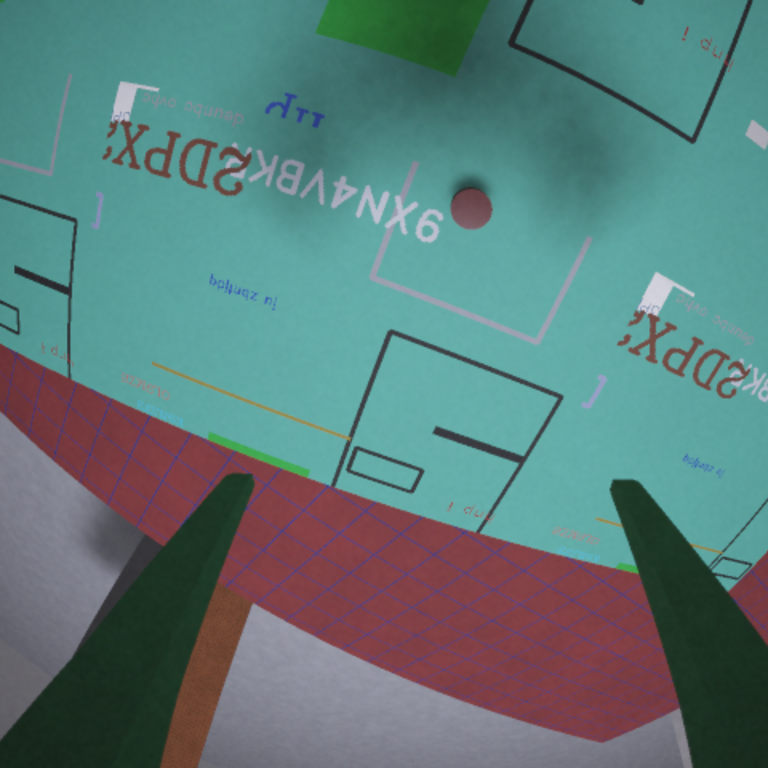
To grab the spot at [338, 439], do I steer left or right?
left

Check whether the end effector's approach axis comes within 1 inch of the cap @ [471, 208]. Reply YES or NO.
NO

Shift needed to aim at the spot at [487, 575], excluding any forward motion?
1.4 inches to the right / 7.0 inches down

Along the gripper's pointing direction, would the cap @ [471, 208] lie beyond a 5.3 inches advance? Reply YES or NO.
NO

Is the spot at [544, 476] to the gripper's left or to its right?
right

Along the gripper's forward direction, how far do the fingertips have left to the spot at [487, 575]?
4.4 inches

